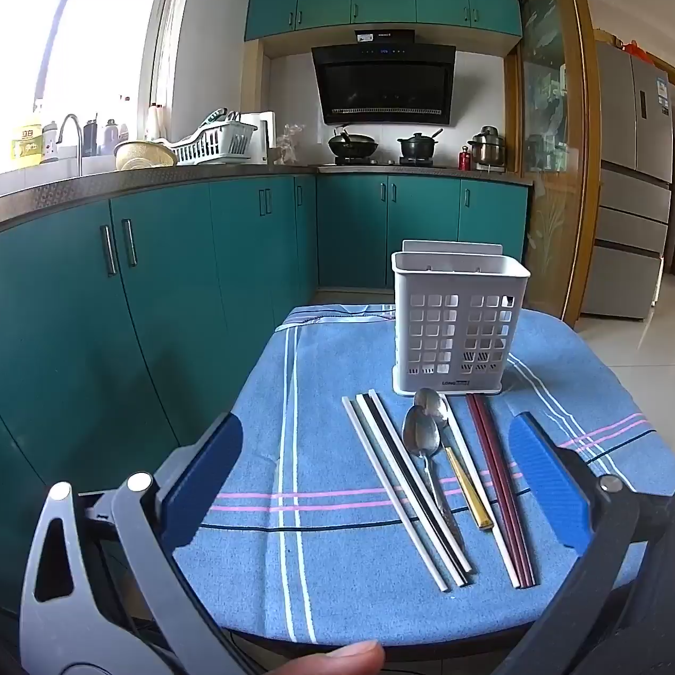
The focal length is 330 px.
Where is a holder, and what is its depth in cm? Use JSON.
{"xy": [459, 324], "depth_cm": 34.2}
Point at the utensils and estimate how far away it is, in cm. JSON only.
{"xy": [427, 472], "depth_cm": 27.7}
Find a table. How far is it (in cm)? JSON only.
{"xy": [321, 596], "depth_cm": 16.5}
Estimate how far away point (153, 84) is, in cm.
98.7
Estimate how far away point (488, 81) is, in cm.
184.4
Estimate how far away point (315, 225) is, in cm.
190.4
